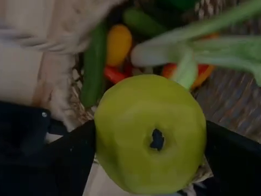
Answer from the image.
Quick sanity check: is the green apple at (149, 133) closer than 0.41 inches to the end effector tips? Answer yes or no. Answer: no
